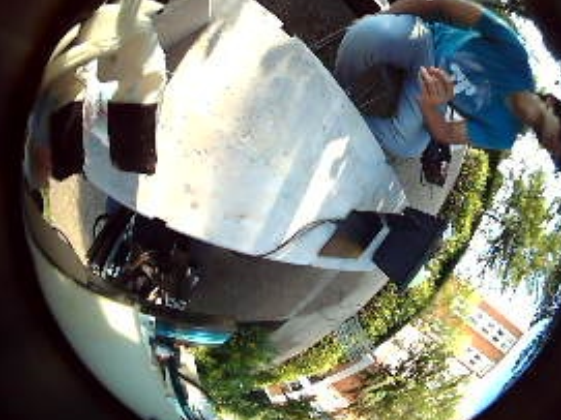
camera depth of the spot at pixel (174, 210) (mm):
373
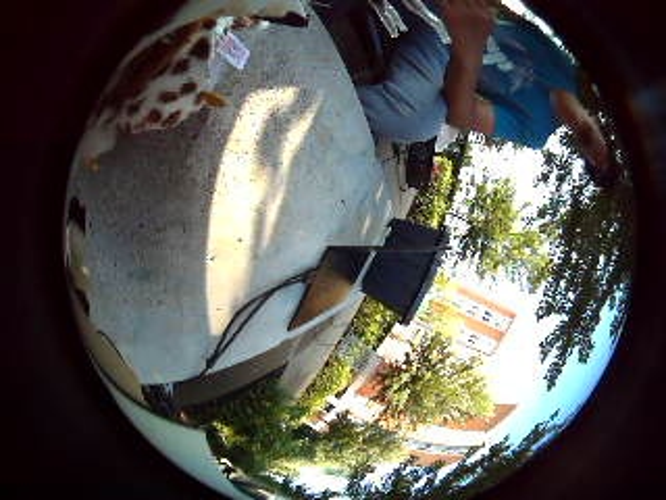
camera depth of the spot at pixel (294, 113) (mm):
154
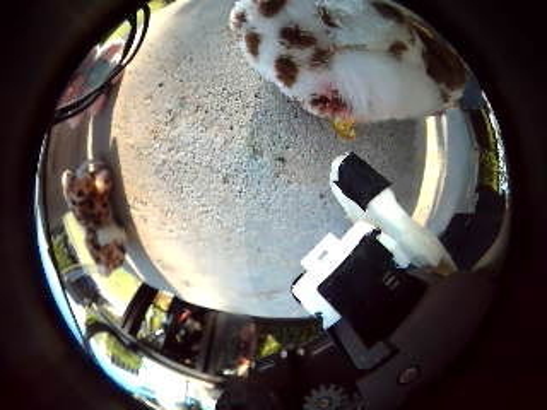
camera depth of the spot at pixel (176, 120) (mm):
72
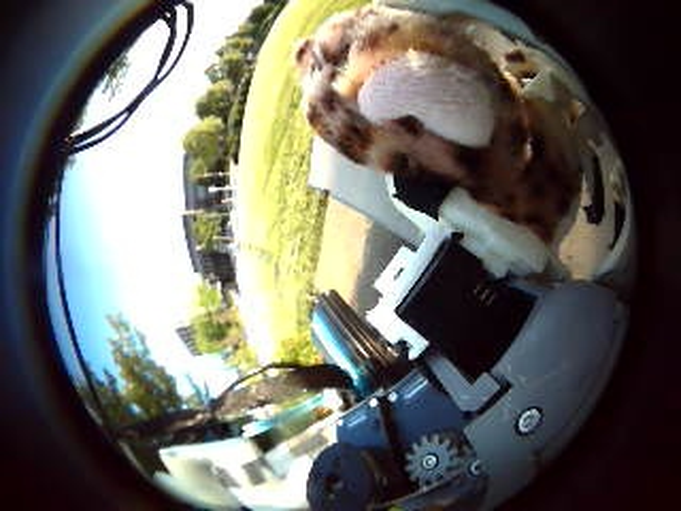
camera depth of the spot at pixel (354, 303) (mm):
1456
